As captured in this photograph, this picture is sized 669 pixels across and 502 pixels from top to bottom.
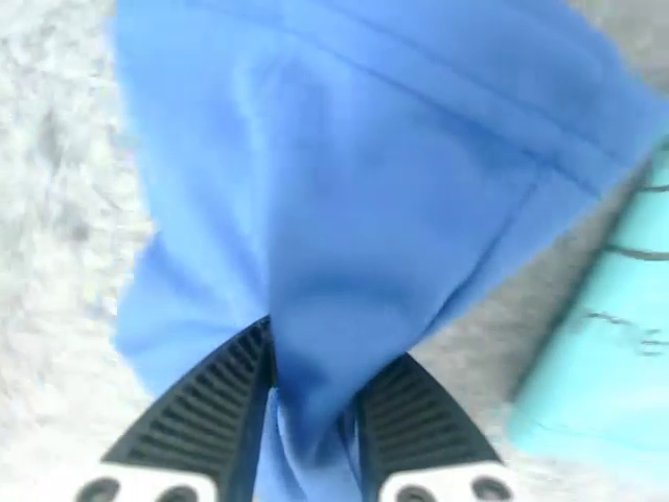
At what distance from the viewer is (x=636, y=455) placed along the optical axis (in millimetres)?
205

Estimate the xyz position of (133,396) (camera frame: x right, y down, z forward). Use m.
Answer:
(-0.104, 0.071, 0.231)

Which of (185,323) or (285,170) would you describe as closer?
(285,170)

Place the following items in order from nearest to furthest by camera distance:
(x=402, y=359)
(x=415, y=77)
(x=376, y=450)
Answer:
1. (x=376, y=450)
2. (x=402, y=359)
3. (x=415, y=77)

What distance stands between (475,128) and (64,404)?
0.755 ft

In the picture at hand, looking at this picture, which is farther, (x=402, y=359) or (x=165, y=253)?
(x=165, y=253)

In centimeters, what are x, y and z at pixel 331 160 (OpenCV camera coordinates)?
(-0.4, -3.1, 15.9)

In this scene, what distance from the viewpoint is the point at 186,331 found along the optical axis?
0.19 meters

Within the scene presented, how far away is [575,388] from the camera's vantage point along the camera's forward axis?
19.3cm

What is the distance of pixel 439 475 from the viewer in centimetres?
7.8

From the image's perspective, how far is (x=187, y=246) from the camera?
18.0cm

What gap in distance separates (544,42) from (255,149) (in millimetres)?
99

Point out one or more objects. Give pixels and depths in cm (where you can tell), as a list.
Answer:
- blue shirt (345, 188)
- teal shirt (606, 346): 18.4 cm

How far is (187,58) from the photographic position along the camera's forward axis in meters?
0.15

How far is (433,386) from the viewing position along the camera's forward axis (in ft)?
0.34

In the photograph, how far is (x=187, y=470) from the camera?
80mm

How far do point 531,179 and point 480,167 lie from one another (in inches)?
0.71

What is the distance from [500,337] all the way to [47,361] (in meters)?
0.21
